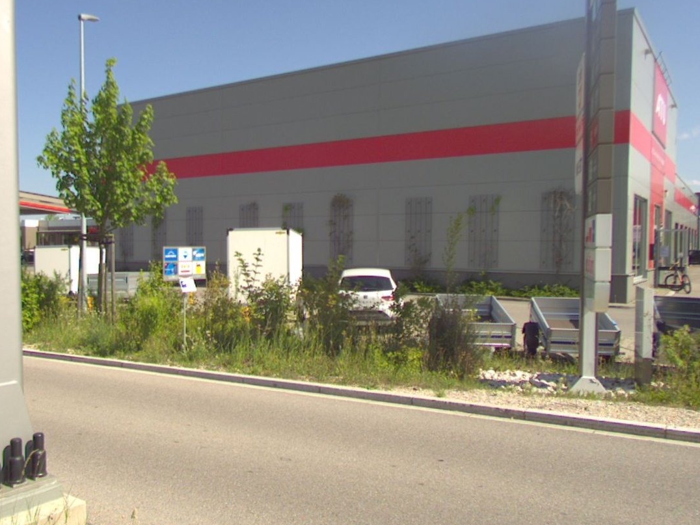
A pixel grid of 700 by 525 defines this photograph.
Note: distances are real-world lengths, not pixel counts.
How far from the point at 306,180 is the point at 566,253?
1053 centimetres

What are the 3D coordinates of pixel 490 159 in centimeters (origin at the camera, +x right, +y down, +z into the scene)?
(487, -352, 2401)

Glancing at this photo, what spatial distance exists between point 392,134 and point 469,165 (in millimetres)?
3275

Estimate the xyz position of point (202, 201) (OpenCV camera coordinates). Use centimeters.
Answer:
(-702, -282, 3035)

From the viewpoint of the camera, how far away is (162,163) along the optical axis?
45.2 ft

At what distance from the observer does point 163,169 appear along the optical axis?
13.6m

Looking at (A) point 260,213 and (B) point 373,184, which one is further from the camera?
(A) point 260,213

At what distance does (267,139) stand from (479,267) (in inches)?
422

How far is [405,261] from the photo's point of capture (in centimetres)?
2554

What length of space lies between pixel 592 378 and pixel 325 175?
756 inches

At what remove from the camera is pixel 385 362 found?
28.0 feet

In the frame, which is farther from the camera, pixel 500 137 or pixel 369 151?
pixel 369 151

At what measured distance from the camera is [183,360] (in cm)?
914

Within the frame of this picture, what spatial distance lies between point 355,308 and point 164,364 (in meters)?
2.85

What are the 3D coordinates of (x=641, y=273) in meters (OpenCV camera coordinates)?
(10.87, 0.41, 26.75)

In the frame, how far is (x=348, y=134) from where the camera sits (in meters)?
26.6

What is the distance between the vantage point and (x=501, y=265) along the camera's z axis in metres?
23.9

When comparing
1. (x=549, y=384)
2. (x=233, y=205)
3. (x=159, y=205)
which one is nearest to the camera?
(x=549, y=384)

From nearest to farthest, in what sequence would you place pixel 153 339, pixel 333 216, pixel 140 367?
pixel 140 367 → pixel 153 339 → pixel 333 216

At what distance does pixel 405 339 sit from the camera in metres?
9.84

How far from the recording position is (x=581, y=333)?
10.9 m

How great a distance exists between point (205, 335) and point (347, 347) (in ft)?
6.98
